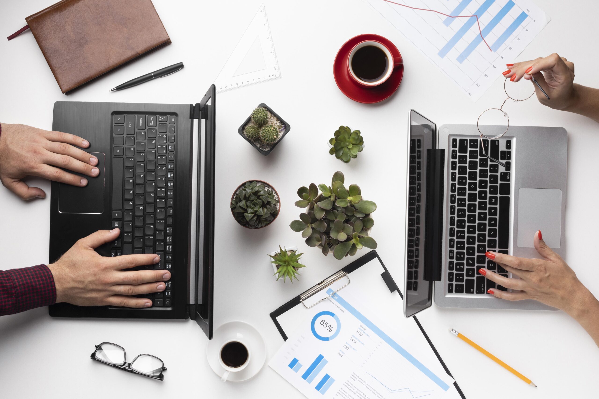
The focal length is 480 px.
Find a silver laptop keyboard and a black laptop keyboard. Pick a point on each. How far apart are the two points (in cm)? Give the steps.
Silver laptop keyboard: at (477, 212), depth ≈ 83.3 cm
Black laptop keyboard: at (144, 189), depth ≈ 80.2 cm
Gap across the image ≈ 57.2 cm
Depth gap = 83.3 - 80.2 = 3.1 cm
Straight-line distance = √(gap across the image² + depth gap²) = √(57.2² + 3.1²) = 57.3 cm
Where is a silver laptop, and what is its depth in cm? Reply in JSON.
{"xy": [477, 209], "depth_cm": 83.3}
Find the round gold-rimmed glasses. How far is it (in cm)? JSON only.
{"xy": [504, 115], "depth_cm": 84.9}
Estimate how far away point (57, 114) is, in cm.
81.2
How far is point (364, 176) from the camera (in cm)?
84.5
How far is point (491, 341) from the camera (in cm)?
84.8
